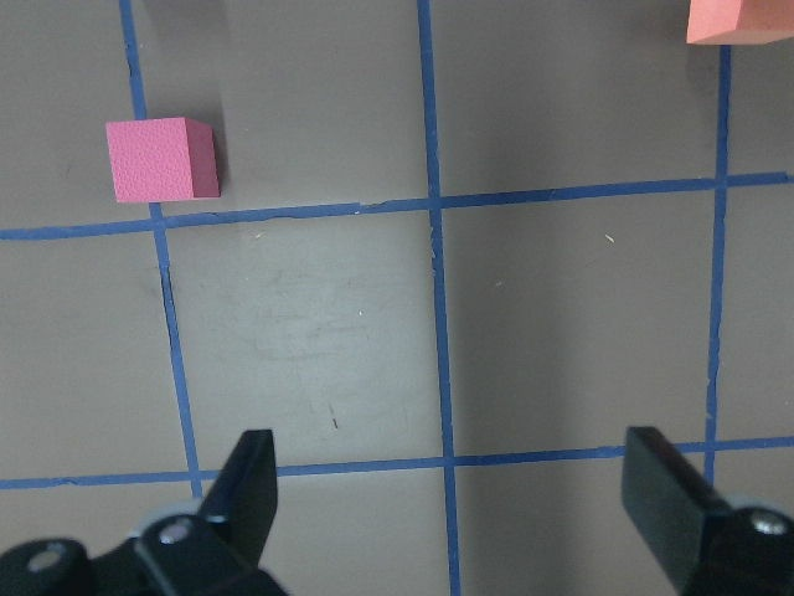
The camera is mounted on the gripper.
1. Suppose a hand presses on the camera-view left side of the pinkish-red block located at (161, 158) and shoves it sideways; will the pinkish-red block located at (161, 158) go toward the gripper or away from the gripper?
Toward the gripper.
2. Two claims: the pinkish-red block located at (161, 158) is to the left of the orange block located at (717, 21), or the pinkish-red block located at (161, 158) is to the right of the orange block located at (717, 21), from the camera's view. Which direction appears in the false claim: left or right?
Right.
3. For a loop over y counting down from height-1 in top-left-origin pixel coordinates, which is reached first, the pinkish-red block located at (161, 158) or the orange block located at (717, 21)?
The pinkish-red block.
4. Is the right half of the image free of the orange block located at (717, 21)?
No.
